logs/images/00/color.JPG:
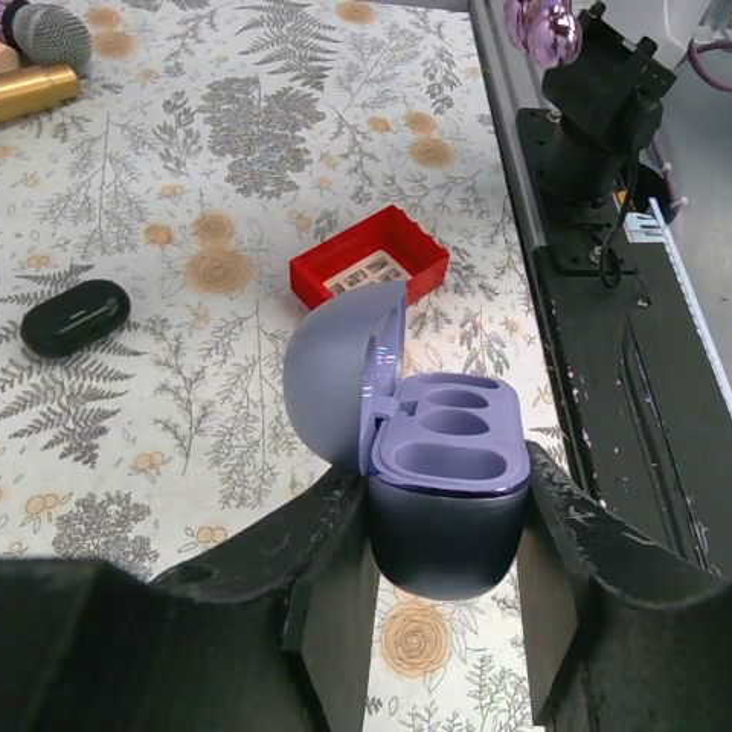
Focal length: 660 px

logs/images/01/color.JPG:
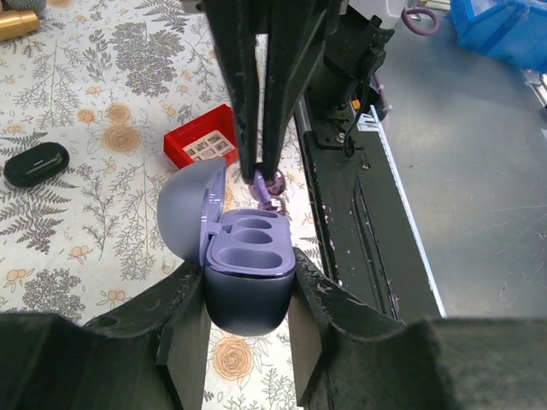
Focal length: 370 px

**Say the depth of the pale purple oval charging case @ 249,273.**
3.9 in.

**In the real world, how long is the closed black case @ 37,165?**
2.6 in.

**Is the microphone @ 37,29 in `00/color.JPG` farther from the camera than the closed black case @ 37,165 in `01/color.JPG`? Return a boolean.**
True

